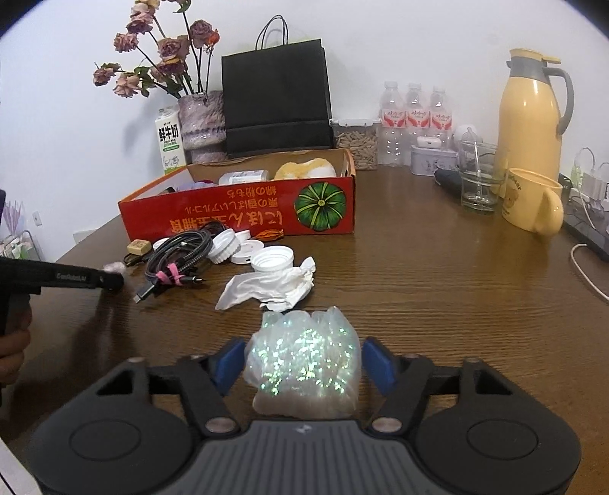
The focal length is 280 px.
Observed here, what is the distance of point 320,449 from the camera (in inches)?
1.93

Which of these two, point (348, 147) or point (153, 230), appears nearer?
point (153, 230)

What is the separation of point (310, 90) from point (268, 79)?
0.104 metres

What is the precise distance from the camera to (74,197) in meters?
0.934

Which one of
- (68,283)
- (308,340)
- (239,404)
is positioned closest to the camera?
(308,340)

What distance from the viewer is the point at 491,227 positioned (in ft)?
1.095

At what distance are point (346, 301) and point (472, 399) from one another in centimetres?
17.3

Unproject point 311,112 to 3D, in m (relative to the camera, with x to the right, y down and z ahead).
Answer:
(0.012, -0.368, 0.565)

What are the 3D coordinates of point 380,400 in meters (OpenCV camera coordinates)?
(0.042, 0.071, 0.146)

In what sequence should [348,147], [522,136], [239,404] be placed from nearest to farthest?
1. [239,404]
2. [522,136]
3. [348,147]

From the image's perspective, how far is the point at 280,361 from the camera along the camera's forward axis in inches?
4.43

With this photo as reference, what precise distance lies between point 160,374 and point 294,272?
5.88 inches

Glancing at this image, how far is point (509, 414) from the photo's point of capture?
0.050m

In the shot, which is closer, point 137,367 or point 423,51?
point 137,367

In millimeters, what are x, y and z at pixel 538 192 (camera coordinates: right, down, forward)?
(322, -115, 281)

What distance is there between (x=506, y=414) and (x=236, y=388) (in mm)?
152

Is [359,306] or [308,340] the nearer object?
[308,340]

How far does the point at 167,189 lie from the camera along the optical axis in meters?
0.453

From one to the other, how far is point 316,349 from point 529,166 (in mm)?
500

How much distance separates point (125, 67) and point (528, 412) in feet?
3.738

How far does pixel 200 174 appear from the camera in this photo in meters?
0.529

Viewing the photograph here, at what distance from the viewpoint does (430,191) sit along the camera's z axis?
0.470 meters

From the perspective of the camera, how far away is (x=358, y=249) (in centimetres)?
30.4
